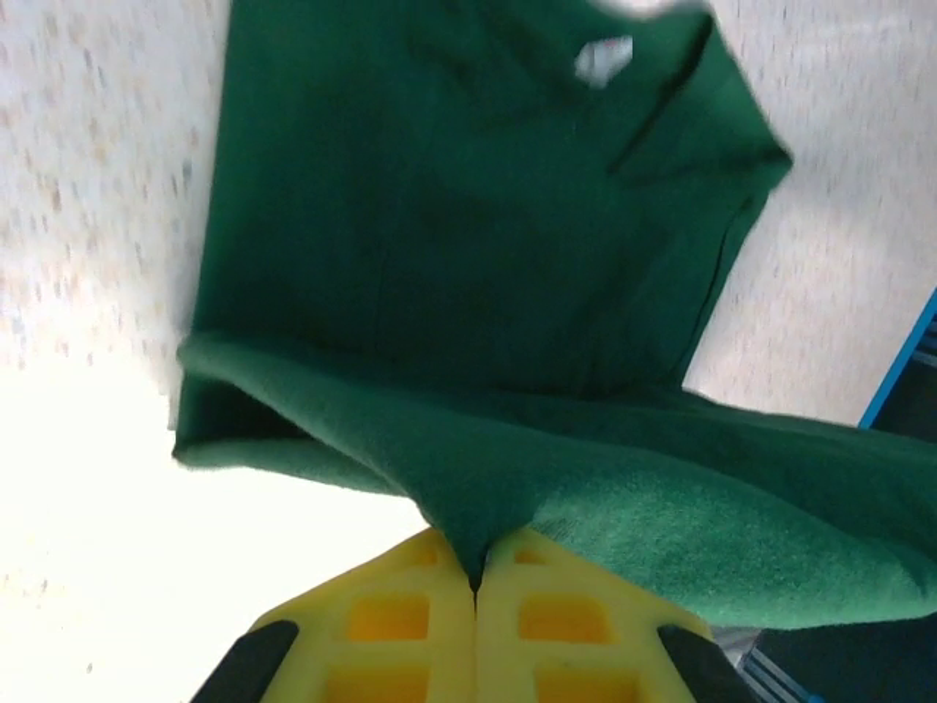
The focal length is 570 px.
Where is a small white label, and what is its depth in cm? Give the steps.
Pixel: (600, 62)
Edge pixels: (582, 79), (622, 37)
Apparent size = √((622 − 582)² + (79 − 37)²) = 58 px
Physical size ≈ 2.8 cm
Depth = focal length × physical size ÷ apparent size = 570 × 2.8 ÷ 58 = 27.5 cm
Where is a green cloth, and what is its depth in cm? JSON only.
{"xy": [470, 248], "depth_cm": 27.2}
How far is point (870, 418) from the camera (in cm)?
64.8
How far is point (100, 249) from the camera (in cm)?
19.6
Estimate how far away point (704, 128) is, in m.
0.319
